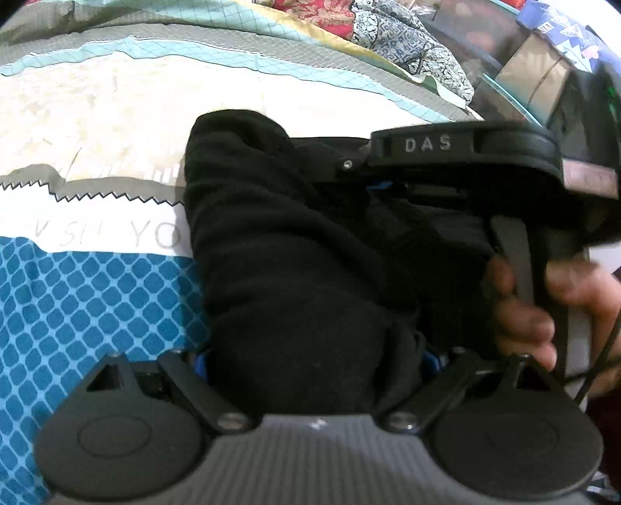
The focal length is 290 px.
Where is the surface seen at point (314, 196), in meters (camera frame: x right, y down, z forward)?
(-0.001, -0.037, 0.151)

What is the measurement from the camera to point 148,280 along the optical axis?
0.136 metres

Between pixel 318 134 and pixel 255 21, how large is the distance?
381mm

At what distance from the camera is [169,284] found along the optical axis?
140 millimetres

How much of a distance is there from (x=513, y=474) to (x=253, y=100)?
362 millimetres

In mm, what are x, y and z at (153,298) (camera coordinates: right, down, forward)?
(-85, 16, 133)

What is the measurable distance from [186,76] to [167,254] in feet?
0.873

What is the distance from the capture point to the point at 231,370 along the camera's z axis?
9.5cm

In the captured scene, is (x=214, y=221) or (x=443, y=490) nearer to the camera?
(x=443, y=490)

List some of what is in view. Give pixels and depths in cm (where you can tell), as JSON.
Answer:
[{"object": "black pants", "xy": [287, 248]}, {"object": "patterned bedspread", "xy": [97, 116], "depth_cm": 17.9}]

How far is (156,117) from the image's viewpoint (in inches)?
8.16

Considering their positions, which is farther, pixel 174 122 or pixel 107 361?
pixel 174 122

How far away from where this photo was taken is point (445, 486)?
0.127 ft

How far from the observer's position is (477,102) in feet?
2.712

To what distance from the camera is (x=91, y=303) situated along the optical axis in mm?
115

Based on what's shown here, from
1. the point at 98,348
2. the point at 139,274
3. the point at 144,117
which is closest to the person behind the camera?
the point at 98,348

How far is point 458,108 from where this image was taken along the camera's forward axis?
675 mm

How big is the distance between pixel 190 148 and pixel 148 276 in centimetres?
8.2
